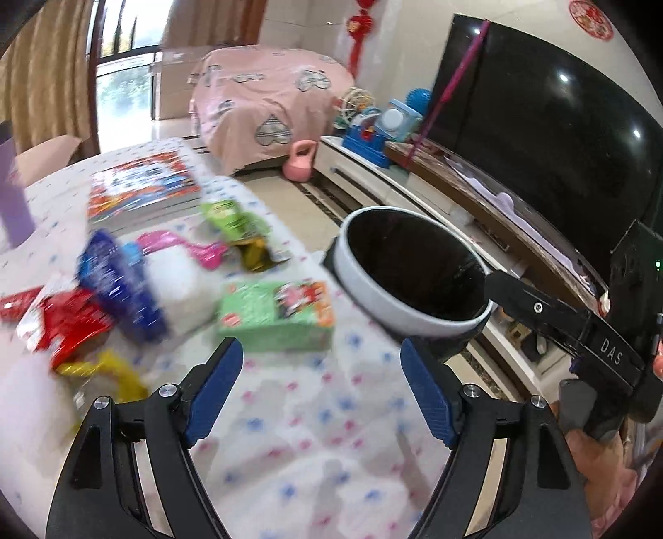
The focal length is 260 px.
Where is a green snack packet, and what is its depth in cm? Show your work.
Location: (276, 317)
Endpoints: (218, 316), (333, 316)
Apparent span = 333 - 218 = 115 px
True span ~ 8.6 cm
Distance from the camera = focal length * true span / apparent span = 260 * 8.6 / 115 = 19.4 cm
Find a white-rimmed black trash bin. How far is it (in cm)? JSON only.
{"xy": [398, 307], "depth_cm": 20.8}
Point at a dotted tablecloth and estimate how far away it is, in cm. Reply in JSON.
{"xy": [290, 448], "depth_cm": 14.0}
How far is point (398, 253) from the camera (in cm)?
37.7
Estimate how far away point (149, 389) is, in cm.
14.3
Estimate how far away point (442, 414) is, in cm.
6.7
